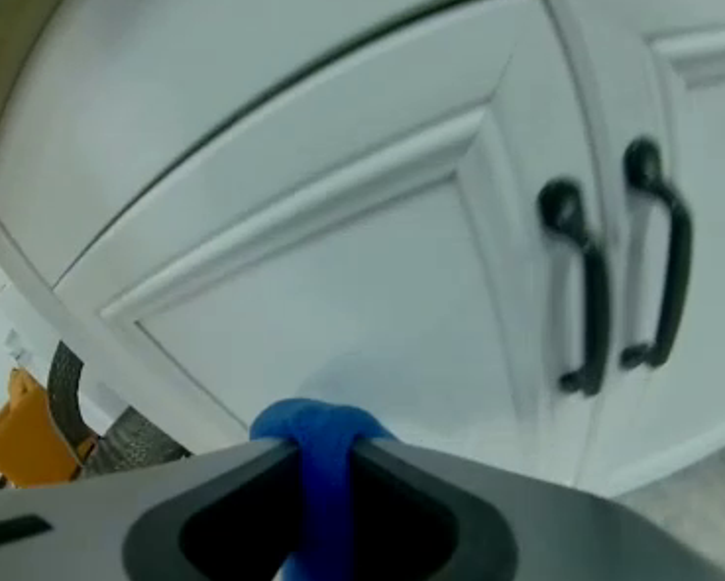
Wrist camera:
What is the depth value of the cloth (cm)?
9.0cm.
